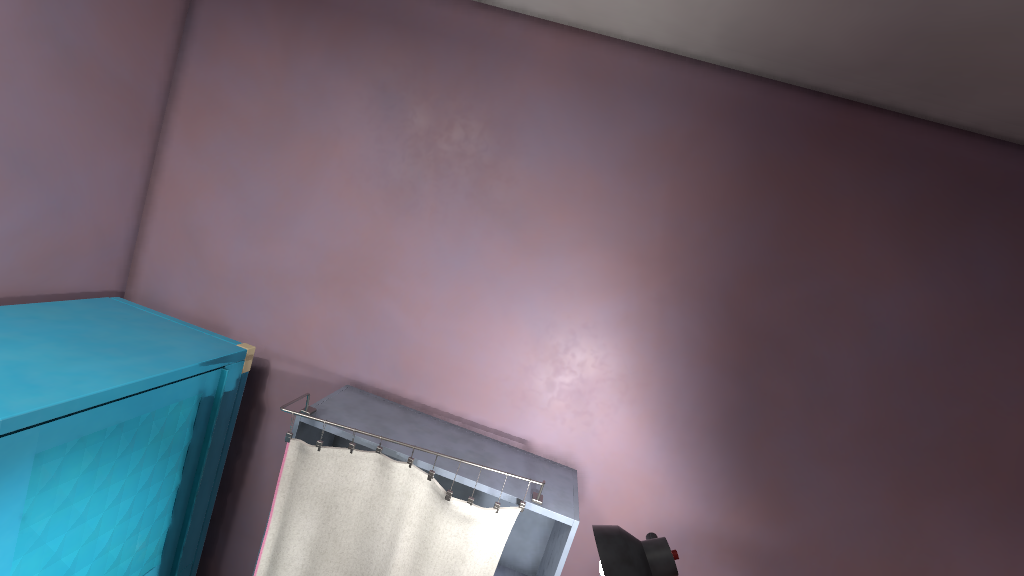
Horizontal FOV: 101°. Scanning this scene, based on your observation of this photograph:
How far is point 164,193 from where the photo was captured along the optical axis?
123.6 centimetres

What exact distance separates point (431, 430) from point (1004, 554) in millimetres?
1416

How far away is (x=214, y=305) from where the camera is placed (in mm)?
1239

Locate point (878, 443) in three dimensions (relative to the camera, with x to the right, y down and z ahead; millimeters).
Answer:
(895, 380, 1034)

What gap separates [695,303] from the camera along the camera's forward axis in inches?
42.01

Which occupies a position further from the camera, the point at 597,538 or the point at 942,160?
the point at 942,160

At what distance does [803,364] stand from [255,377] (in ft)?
4.86

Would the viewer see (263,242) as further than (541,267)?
Yes

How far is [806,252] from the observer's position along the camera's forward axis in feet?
3.37

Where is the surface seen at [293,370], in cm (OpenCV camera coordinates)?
(-63.0, 23.8, 122.0)

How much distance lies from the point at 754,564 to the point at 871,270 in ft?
2.60

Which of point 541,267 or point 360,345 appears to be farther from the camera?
point 360,345

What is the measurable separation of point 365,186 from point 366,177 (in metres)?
0.02

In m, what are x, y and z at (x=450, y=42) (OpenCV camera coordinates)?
(-0.160, -0.639, 1.102)

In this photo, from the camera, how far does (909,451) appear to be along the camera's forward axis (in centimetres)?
102.6

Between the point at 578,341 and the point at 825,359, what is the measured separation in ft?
1.96

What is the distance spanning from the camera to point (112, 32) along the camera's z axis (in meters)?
1.04

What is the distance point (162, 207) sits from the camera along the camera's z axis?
4.066ft

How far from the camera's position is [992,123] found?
0.91 m

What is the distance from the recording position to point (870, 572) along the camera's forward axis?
1056 mm

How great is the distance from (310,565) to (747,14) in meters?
1.45
